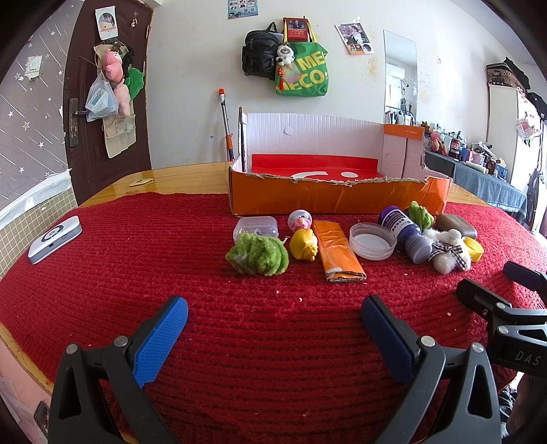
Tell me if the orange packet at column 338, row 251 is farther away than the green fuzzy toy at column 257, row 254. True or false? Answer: True
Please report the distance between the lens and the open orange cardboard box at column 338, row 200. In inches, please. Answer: The camera is 7.8 inches from the open orange cardboard box at column 338, row 200.
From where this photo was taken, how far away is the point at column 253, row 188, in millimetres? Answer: 183 millimetres.
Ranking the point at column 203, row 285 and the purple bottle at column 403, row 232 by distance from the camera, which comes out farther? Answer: The purple bottle at column 403, row 232.
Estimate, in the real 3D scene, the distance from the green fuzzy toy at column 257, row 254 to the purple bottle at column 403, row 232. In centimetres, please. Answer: It's about 11.8 centimetres.
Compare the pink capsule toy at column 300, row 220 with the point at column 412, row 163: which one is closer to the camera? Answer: The pink capsule toy at column 300, row 220 is closer to the camera.
